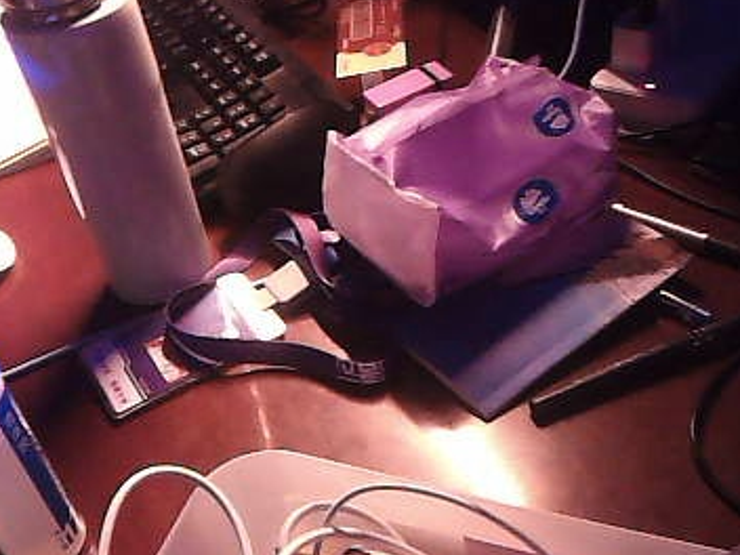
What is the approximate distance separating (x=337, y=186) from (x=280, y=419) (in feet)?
0.422

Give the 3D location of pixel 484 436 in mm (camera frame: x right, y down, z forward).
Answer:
(54, 76, 458)

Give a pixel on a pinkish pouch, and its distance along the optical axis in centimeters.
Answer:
(486, 179), 49.7 centimeters

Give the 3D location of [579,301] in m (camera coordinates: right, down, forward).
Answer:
(0.107, 0.013, 0.502)

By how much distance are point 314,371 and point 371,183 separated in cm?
10.2

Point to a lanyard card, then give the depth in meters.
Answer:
[150,366], 0.517 meters

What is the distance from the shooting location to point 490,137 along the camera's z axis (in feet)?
1.654

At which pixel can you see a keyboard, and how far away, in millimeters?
(209, 51), 721 millimeters

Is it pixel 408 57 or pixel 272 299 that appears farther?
pixel 408 57

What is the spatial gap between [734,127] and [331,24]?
1.064 ft

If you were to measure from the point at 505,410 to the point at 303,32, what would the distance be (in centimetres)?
41.3

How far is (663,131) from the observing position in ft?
1.996

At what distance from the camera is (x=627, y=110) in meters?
0.619

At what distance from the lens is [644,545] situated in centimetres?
31.0

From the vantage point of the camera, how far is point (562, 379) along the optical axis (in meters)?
0.474

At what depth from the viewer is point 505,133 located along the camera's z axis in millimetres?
506

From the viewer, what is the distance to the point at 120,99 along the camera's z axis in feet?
1.550

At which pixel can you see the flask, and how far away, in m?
(106,114), 0.473 m

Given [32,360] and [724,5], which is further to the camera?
[724,5]

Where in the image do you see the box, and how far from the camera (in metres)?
(251, 511), 0.348 metres

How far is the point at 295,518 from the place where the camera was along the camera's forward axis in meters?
0.343

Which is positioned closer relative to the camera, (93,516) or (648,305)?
(93,516)
